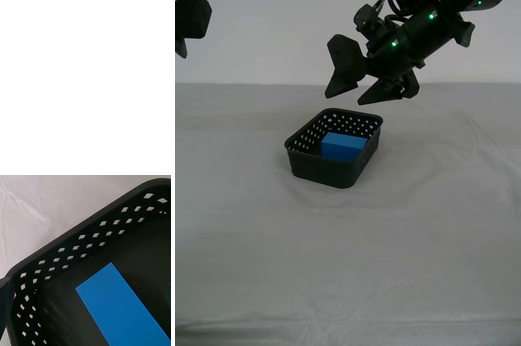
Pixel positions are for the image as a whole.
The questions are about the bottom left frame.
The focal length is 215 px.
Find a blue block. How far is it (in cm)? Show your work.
Location: (124, 317)
Opposite edges: (101, 332), (143, 304)
Apparent size = √((143 - 101)² + (332 - 304)²) = 50 px
Physical size ≈ 4.2 cm
Distance = focal length · physical size / apparent size = 215 · 4.2 / 50 = 18.1 cm
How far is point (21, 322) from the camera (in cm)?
20.0
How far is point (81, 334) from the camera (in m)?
0.216
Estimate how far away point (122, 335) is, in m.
0.174
